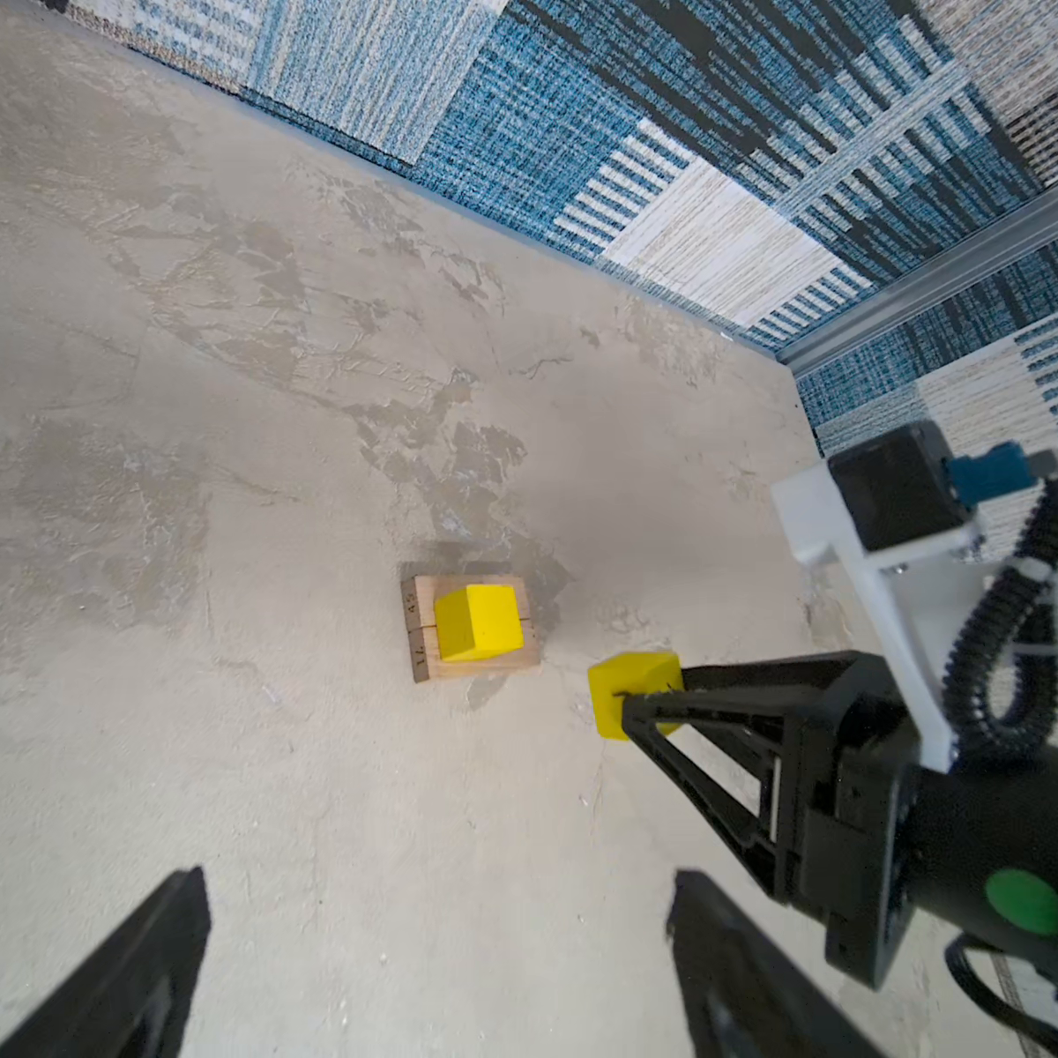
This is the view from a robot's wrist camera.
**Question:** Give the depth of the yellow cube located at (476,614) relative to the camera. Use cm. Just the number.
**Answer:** 28

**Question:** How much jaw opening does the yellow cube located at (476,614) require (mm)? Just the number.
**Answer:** 41

